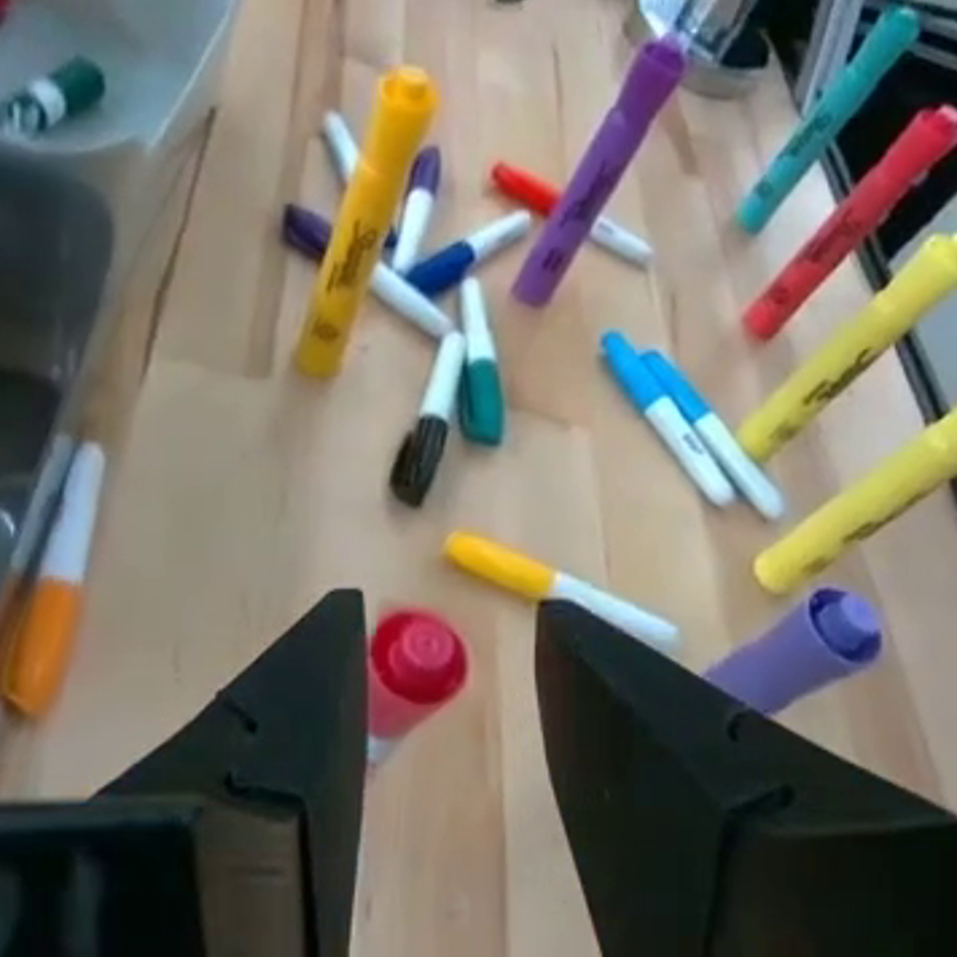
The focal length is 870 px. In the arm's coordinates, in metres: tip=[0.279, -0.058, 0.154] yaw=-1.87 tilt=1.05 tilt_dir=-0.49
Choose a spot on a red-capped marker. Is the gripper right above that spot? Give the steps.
Red-capped marker: pixel (407, 670)
Going straight down, the gripper lands at: (242, 908)
Offset right in the picture ≈ 0.005 m
Offset up in the picture ≈ 0.012 m
Picture right, in the arm's axes = (cos(yaw), sin(yaw)) = (cos(-1.87), sin(-1.87)) = (-0.295, -0.956)
Picture up, in the arm's axes = (-sin(yaw), cos(yaw)) = (0.956, -0.295)
Move = offset right · picture right + offset up · picture up = 0.005 · (-0.295, -0.956) + 0.012 · (0.956, -0.295) = (0.010, -0.008) m
Target = tip + move = (0.279, -0.058) + (0.010, -0.008) = (0.289, -0.066) m
Distance to move = √(0.010² + (-0.008)²) = 0.013 m
Lined up (within 0.02 m)? 0.013 < 0.02, so yes
